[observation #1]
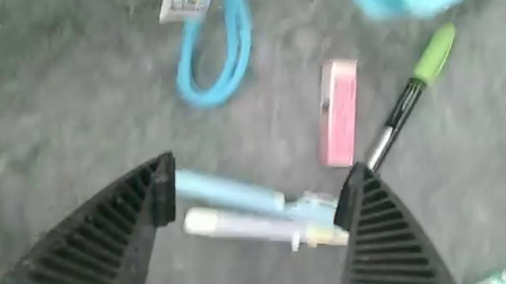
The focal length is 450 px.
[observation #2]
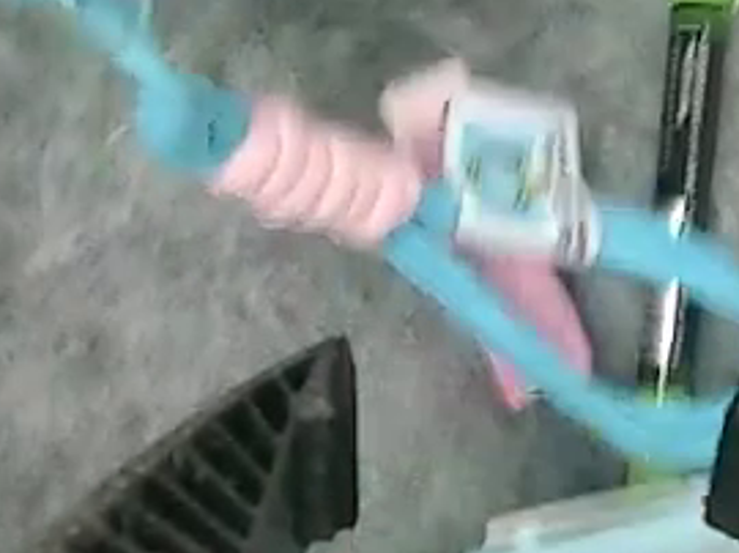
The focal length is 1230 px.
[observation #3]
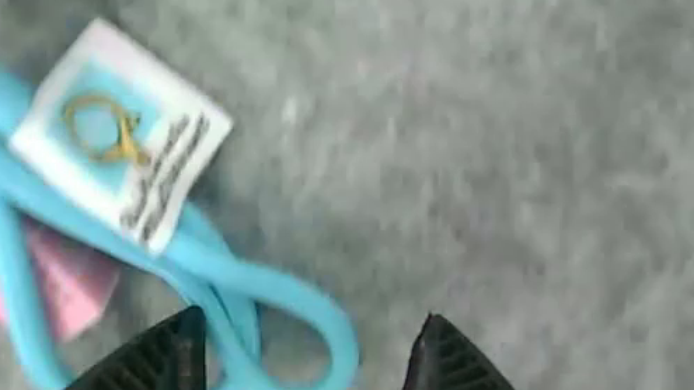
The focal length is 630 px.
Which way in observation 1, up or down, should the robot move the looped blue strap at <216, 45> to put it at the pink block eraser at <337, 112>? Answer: down
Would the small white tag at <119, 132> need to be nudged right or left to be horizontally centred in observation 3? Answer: right
